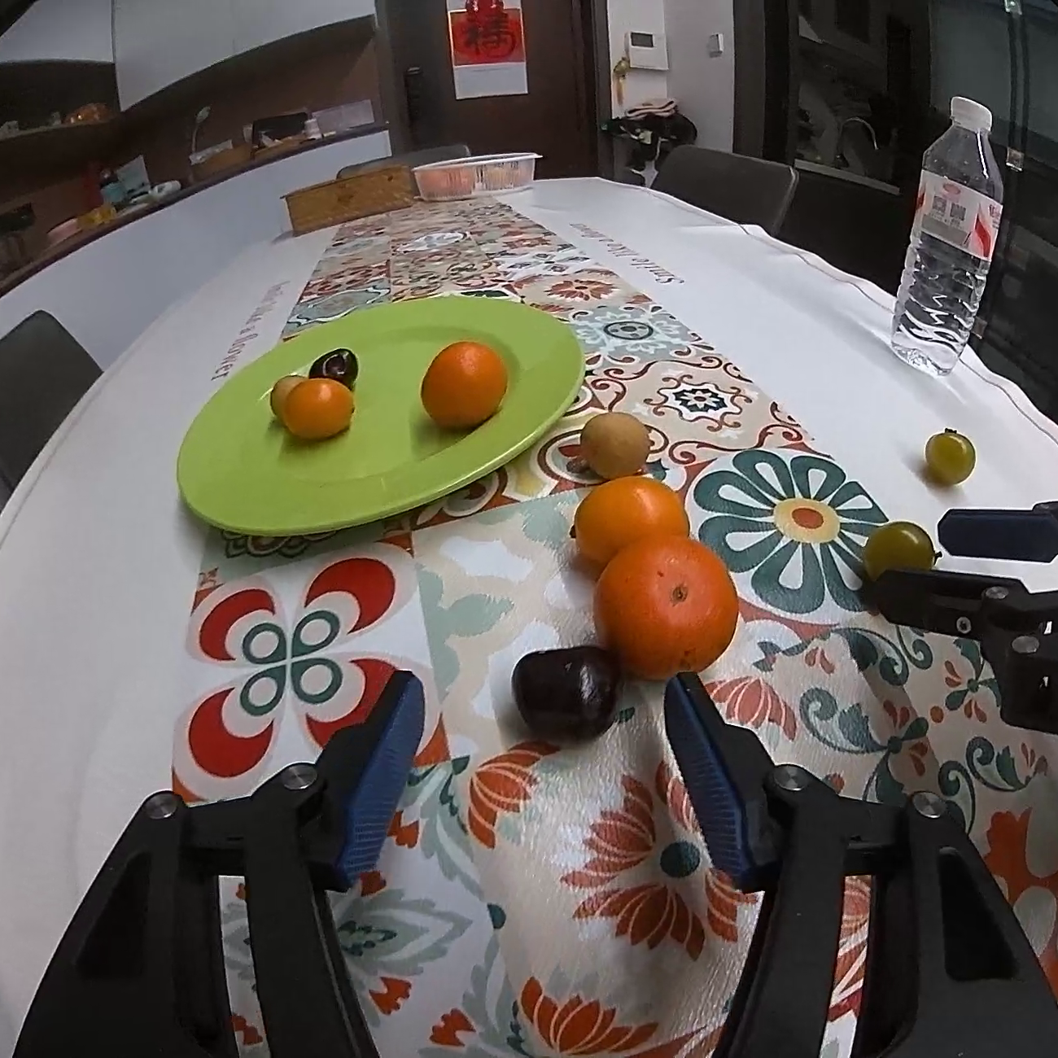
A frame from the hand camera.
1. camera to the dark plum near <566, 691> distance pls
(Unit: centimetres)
About 12.0 centimetres
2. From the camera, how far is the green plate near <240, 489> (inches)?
About 7.5 inches
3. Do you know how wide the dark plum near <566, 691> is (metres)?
About 0.027 metres
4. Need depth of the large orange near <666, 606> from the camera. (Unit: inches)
About 4.8 inches
